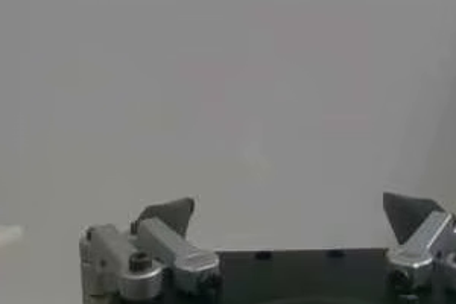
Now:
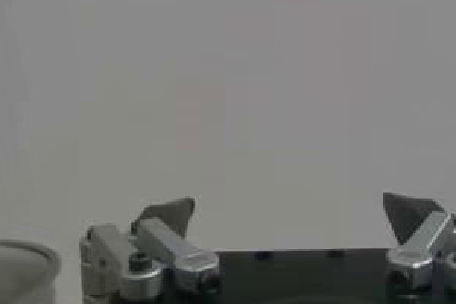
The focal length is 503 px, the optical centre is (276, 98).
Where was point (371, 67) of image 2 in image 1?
[304, 16]
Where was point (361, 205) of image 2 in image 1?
[296, 154]
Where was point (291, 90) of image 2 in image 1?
[224, 39]
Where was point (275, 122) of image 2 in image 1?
[209, 71]
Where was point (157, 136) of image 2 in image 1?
[86, 87]
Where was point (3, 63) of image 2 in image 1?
out of view
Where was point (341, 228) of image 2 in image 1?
[277, 177]
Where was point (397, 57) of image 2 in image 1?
[329, 6]
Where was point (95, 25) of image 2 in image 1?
out of view
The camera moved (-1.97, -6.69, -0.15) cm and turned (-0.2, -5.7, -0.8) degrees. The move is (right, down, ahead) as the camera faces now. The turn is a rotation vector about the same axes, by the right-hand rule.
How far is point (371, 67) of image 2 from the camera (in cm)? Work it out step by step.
In image 1: (304, 16)
Lens distortion: small
With the camera's turn undone = (304, 16) rotated by (0.2, 5.7, 0.8) degrees = (356, 14)
Parallax in y = 14 - 67 = -53 px
Pixels from centre = 14 - 98 = -84 px
Depth = (focal length * move down - pixels from centre * move ahead) / parallax = (503 * (-6.69) - (-84) * (-0.15)) / (-53) = (-3365.07 - 12.6) / (-53) = -3377.67 / (-53) = 63.7 cm
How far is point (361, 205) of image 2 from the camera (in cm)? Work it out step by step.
In image 1: (296, 154)
Lens distortion: small
With the camera's turn undone = (296, 154) rotated by (0.2, 5.7, 0.8) degrees = (346, 153)
Parallax in y = 153 - 205 = -52 px
Pixels from centre = 153 - 98 = 55 px
Depth = (focal length * move down - pixels from centre * move ahead) / parallax = (503 * (-6.69) - 55 * (-0.15)) / (-52) = (-3365.07 - (-8.25)) / (-52) = -3356.82 / (-52) = 64.6 cm
